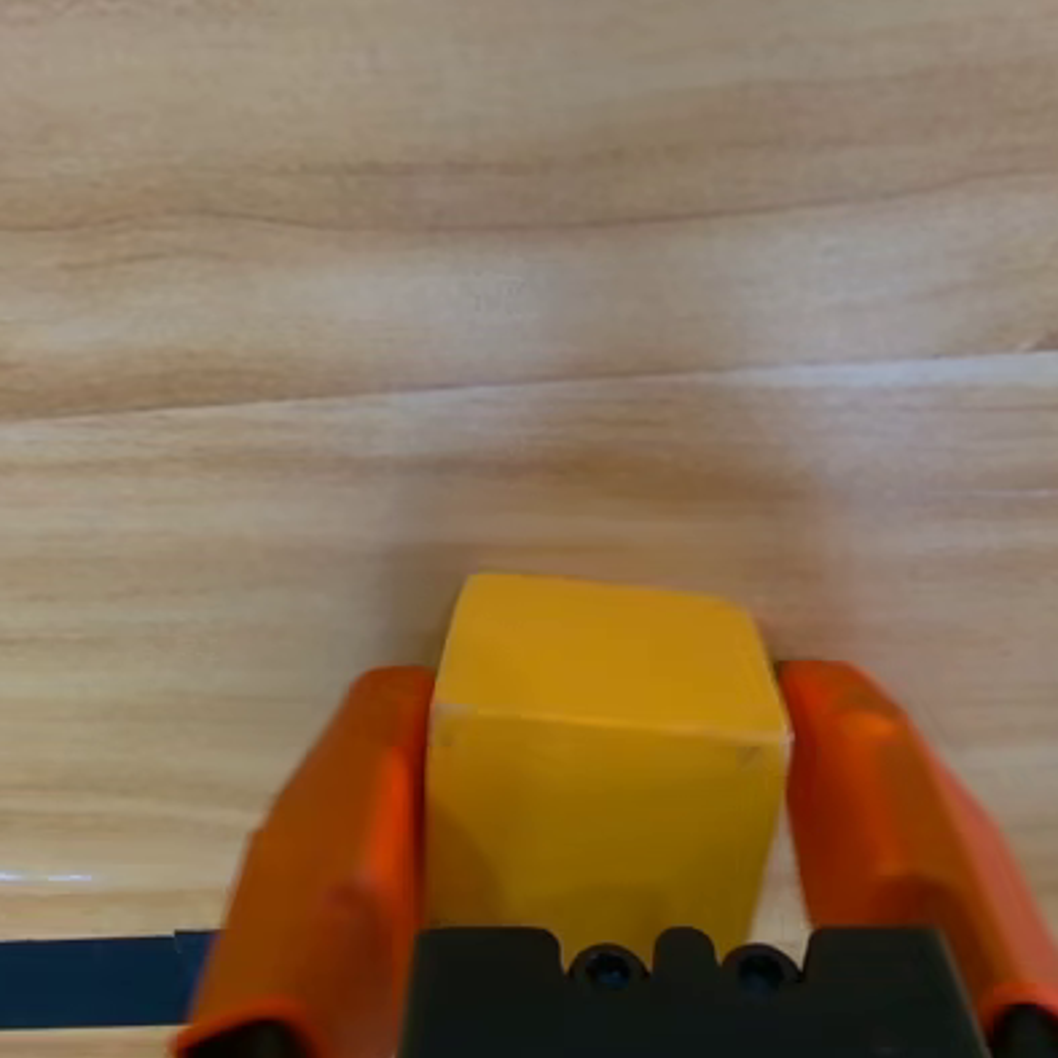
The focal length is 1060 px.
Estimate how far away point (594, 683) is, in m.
0.119
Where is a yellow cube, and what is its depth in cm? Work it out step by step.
Location: (608, 739)
Edge pixels: (427, 754), (782, 793)
Size in pixels = √((782 - 427)² + (793 - 754)²) = 357 px
Physical size ≈ 3.9 cm
Distance = focal length × physical size / size in pixels = 1060 × 3.9 / 357 = 11.6 cm
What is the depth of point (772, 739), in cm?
11.4
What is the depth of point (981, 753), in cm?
15.3
